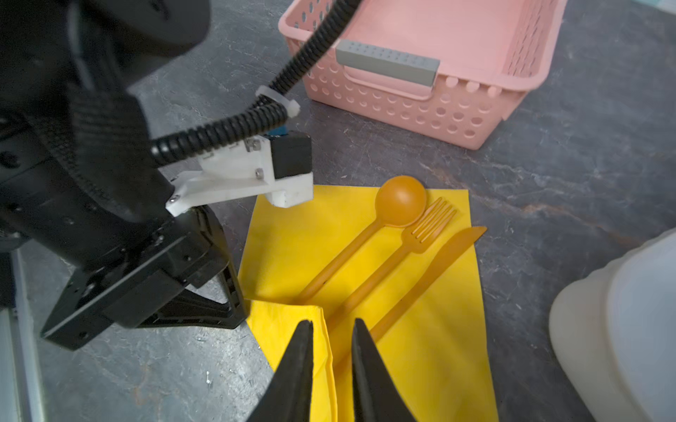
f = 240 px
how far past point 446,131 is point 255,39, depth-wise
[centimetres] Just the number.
12.5
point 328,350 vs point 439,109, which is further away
point 439,109
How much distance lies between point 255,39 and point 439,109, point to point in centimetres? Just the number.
28.9
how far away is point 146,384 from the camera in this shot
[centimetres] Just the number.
18.5
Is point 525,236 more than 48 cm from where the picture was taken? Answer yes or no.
no
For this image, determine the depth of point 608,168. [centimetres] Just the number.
20.8
